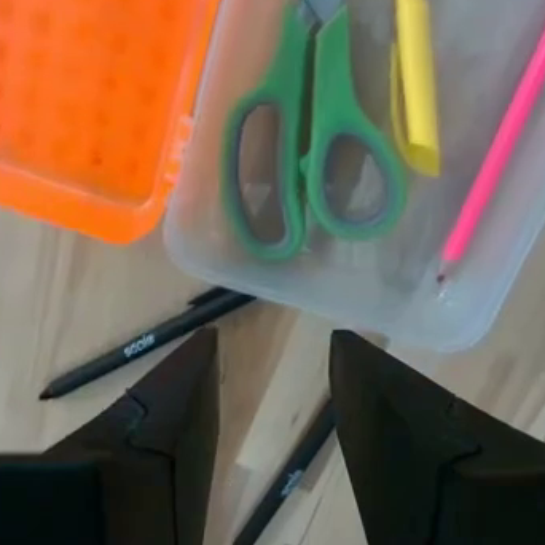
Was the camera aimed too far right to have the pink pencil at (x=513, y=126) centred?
no

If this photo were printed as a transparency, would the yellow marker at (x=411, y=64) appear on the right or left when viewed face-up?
right

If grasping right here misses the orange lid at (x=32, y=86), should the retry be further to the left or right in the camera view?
left

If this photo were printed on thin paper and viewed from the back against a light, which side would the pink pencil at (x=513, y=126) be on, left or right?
left

